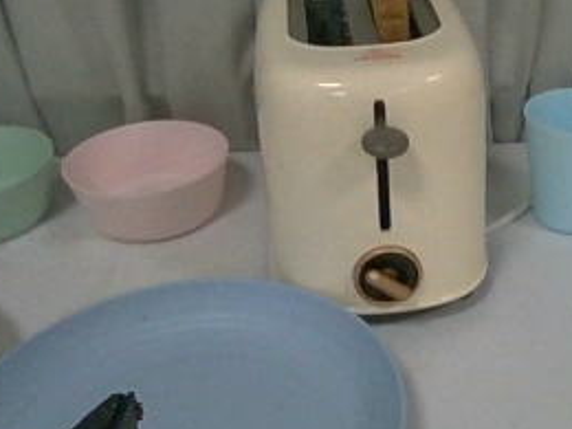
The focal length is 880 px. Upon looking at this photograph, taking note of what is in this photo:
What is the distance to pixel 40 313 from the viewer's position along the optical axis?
1.902 ft

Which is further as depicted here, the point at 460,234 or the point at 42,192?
the point at 42,192

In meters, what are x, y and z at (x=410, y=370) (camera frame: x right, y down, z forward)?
(0.071, 0.089, 0.497)

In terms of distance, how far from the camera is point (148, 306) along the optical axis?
20.92 inches

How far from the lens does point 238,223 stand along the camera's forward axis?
0.652 meters

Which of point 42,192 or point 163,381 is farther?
point 42,192

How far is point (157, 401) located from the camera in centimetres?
48.7

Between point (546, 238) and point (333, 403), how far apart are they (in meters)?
0.219

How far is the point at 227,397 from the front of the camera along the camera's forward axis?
0.485 meters

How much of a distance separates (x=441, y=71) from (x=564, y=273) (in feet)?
0.607

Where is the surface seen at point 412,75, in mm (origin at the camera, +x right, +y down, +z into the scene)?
(67, -73, 456)

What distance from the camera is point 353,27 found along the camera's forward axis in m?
0.536

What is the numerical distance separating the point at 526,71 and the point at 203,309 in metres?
0.319

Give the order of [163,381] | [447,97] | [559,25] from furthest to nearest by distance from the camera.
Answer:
1. [559,25]
2. [163,381]
3. [447,97]

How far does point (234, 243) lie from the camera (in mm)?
630

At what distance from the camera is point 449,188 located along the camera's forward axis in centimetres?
48.4

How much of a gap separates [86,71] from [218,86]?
0.105 m

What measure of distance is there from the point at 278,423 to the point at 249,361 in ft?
0.178

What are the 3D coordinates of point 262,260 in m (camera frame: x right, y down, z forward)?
(-0.015, 0.032, 0.609)

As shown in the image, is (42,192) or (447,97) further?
(42,192)

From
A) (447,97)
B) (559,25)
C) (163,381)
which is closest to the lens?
(447,97)

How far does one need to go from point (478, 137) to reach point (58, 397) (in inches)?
10.61

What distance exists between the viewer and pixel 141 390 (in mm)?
495
